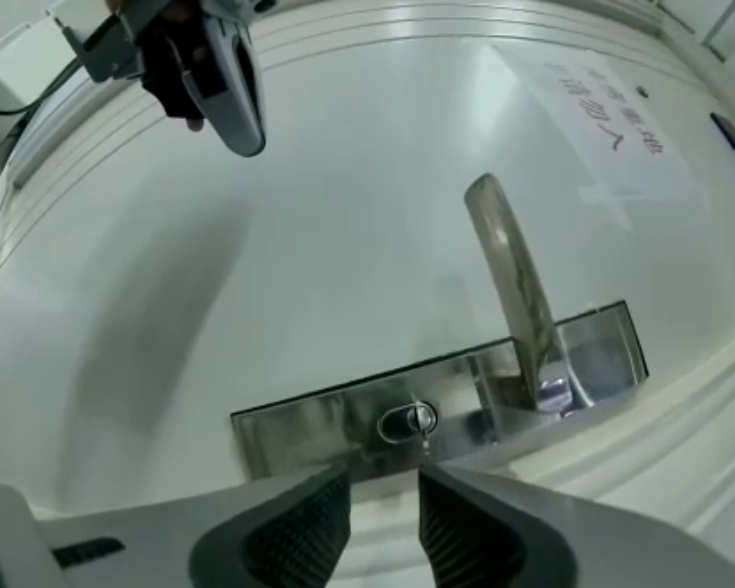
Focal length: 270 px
Q1. Are the camera and the surface at <275, 346> separated by more than 400 millimetres? Return JSON.
A1. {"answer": false}

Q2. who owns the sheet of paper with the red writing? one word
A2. Unknown

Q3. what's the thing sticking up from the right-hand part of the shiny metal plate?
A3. It's a metal lever handle.

Q4. Compute the depth of the spot at <424, 425> in camera coordinates. (Unit: millimetres) Return JSON.
A4. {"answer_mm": 153}

Q5. camera to the surface at <192, 231> distance pls
(Unit: millimetres) Return JSON.
A5. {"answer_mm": 234}

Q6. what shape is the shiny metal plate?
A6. It's a long, narrow rectangle.

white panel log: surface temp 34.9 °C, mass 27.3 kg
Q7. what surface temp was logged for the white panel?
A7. The logged surface temp is 34.9 °C.

Q8. between the surface at <300, 441> and the surface at <388, 108> which is further from camera
Return JSON.
A8. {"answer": "surface at <388, 108>"}

